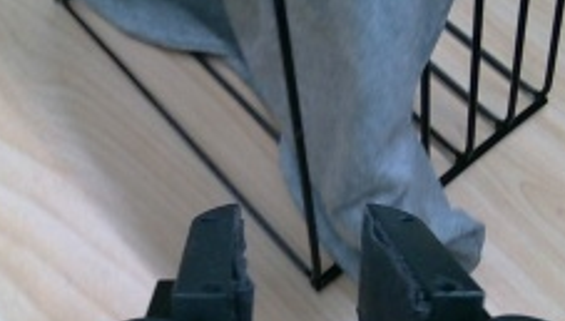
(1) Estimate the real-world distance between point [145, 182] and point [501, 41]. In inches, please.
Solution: 8.1 in
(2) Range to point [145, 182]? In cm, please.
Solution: 22.3 cm
